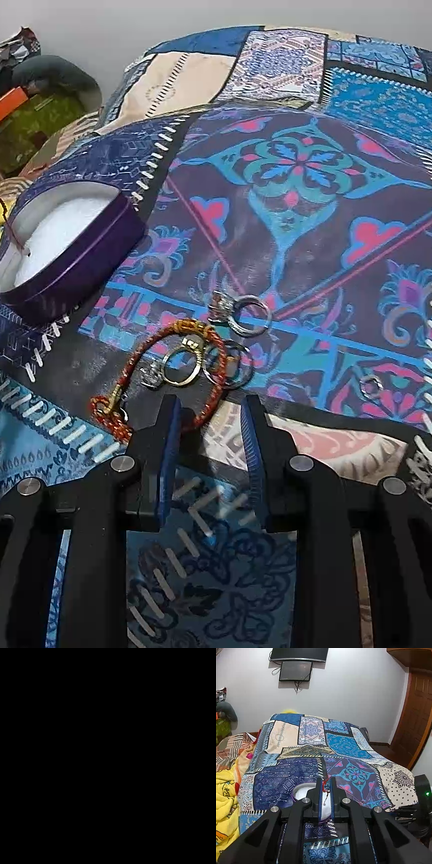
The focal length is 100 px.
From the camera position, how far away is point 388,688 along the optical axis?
1268mm

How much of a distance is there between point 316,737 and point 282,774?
1.298 feet

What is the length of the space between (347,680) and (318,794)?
156.3 centimetres

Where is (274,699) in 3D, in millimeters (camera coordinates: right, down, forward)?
(-669, -745, 1104)

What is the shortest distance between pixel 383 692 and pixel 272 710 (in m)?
1.823

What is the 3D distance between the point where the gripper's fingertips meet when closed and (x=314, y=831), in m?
0.123

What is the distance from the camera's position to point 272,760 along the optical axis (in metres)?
0.316

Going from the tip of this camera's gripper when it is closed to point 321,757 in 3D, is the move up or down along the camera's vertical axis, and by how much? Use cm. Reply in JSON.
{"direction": "up", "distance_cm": 2.9}

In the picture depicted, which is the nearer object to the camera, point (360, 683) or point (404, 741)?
point (360, 683)

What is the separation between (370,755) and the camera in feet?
1.907

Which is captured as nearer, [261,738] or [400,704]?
[261,738]

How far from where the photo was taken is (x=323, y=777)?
0.935ft

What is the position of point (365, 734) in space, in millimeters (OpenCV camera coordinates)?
(670, -347, 1526)

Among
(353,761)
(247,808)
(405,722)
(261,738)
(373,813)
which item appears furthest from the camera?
(405,722)

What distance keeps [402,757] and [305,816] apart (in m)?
2.172

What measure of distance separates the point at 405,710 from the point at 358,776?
6.891 ft

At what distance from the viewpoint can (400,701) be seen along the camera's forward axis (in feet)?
4.752

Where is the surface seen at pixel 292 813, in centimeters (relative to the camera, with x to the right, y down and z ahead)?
(-2.4, 4.3, 6.5)

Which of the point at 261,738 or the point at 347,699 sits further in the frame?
the point at 347,699

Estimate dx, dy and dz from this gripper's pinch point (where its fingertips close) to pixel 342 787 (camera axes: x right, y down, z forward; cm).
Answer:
(4.8, 5.4, 14.0)

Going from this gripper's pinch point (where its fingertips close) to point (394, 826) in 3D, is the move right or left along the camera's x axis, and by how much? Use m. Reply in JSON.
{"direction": "right", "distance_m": 0.044}

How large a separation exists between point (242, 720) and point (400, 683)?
9.536 feet

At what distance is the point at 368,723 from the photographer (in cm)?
163.6

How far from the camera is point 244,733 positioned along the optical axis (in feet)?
2.309

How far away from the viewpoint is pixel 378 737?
188.9 centimetres

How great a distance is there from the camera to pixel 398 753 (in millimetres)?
1690

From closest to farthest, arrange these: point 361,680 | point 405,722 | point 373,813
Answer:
point 373,813 < point 361,680 < point 405,722
